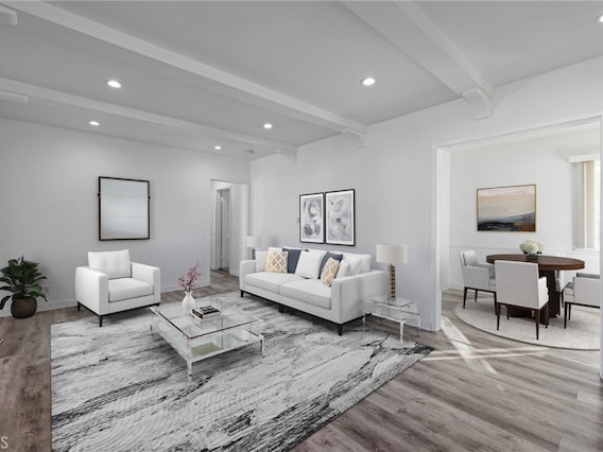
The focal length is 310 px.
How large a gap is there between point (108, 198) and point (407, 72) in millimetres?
4864

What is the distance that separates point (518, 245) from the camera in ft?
18.6

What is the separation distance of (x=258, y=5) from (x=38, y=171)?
4.39m

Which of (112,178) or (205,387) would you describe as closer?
(205,387)

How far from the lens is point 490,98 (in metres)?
3.44

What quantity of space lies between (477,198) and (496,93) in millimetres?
3078

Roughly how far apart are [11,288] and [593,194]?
28.4ft

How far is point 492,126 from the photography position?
347cm

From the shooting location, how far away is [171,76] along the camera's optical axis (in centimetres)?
279

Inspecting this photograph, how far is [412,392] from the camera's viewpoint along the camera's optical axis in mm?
2499

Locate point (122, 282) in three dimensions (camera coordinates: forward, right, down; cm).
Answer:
(421, -253, 80)

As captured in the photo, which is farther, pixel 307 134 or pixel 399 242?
pixel 307 134

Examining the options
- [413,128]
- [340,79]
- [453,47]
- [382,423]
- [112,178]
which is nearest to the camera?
[382,423]

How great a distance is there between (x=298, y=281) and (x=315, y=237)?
133cm

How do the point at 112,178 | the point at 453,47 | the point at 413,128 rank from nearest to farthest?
the point at 453,47, the point at 413,128, the point at 112,178

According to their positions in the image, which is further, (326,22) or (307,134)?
(307,134)

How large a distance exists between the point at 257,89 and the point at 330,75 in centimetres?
78

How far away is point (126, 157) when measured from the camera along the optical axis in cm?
527

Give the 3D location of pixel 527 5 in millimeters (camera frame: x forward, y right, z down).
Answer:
(2174, 1530, -1502)

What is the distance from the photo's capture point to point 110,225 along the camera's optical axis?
5086 millimetres

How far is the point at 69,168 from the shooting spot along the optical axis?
15.4 ft

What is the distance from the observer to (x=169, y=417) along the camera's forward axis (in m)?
2.08

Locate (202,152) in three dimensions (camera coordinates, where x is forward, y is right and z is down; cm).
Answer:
(624, -206, -152)
